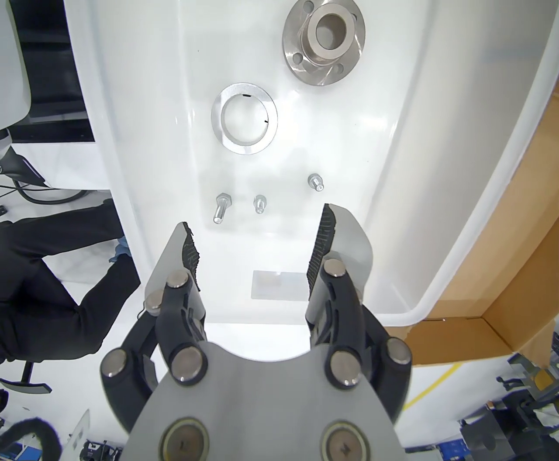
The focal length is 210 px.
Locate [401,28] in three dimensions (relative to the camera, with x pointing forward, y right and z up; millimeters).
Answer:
(133, 95, 136)

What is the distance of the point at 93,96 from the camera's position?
8.2 cm

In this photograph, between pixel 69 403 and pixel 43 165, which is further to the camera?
pixel 69 403

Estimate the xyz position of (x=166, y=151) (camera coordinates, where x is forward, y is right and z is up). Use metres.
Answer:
(0.181, -0.088, 0.061)

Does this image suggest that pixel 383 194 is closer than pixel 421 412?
Yes

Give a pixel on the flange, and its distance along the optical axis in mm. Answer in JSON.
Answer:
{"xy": [323, 41], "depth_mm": 127}

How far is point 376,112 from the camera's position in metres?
0.16

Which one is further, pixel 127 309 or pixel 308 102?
pixel 127 309

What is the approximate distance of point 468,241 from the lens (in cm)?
11.0

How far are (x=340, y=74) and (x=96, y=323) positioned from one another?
1.02 m

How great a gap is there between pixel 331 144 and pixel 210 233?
0.487ft

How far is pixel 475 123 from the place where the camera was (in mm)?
148

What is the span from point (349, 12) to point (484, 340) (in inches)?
16.88

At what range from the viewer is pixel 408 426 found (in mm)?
2963

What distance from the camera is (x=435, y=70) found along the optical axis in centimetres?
14.5

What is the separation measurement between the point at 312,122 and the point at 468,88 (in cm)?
13.0

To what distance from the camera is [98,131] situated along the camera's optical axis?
8.7cm

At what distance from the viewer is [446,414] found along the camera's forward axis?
268.6cm
